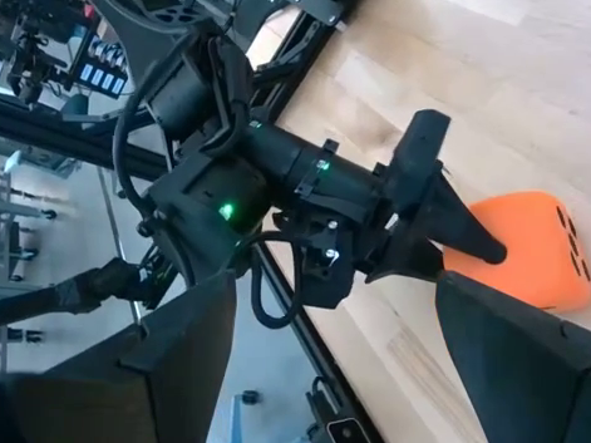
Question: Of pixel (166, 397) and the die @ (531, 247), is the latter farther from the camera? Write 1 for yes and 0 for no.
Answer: 1

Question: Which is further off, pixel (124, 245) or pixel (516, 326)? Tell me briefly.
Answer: Pixel (124, 245) lies farther out.

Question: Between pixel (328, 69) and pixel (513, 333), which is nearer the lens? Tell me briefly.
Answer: I'd say pixel (513, 333).

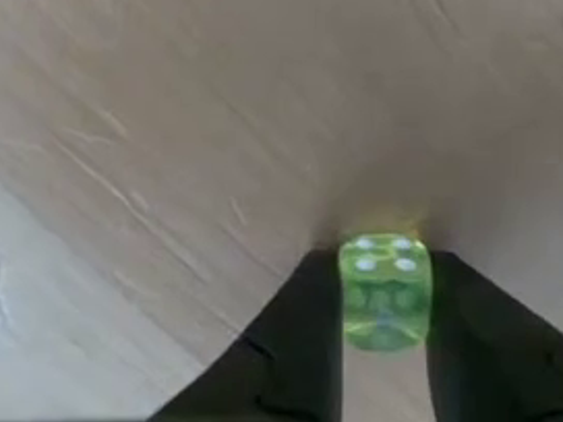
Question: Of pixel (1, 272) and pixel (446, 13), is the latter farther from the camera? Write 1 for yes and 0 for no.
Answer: 0

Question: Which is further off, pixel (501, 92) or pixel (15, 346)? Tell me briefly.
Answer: Pixel (15, 346) lies farther out.

